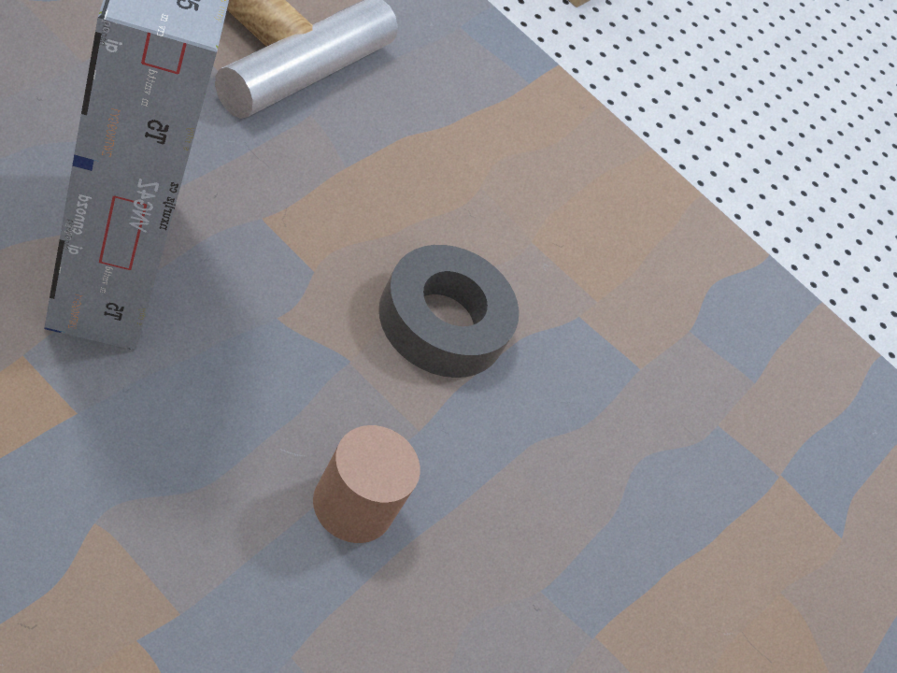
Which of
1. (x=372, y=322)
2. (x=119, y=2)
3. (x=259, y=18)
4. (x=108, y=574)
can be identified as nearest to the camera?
(x=119, y=2)

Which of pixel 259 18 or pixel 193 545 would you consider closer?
pixel 193 545

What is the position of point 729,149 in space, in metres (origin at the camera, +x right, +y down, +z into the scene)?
(0.396, -0.264, 1.874)

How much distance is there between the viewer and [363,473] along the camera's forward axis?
53.2 cm

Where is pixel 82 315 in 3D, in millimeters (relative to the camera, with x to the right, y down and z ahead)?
(-152, -9, 554)

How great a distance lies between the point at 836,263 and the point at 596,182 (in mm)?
1165

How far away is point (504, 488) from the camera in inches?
23.45

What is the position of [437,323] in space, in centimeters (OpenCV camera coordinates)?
(-0.5, -0.6, 61.2)

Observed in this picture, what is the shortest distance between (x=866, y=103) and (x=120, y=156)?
1775mm

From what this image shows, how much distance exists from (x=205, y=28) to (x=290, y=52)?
23.5 cm

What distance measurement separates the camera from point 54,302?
54.7 centimetres

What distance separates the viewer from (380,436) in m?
0.545

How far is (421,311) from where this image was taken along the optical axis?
2.012 ft

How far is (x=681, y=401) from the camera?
0.662 m

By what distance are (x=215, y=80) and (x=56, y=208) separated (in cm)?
11.3

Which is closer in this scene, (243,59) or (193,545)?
(193,545)

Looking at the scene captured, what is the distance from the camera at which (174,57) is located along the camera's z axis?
17.31 inches

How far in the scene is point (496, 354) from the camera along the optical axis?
623 millimetres

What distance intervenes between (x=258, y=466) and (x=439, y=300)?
136 millimetres

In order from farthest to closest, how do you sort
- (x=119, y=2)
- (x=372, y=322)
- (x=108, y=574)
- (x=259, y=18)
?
(x=259, y=18) > (x=372, y=322) > (x=108, y=574) > (x=119, y=2)

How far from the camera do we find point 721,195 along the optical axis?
1810 millimetres

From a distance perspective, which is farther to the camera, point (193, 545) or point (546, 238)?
point (546, 238)

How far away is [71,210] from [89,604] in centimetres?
14.9
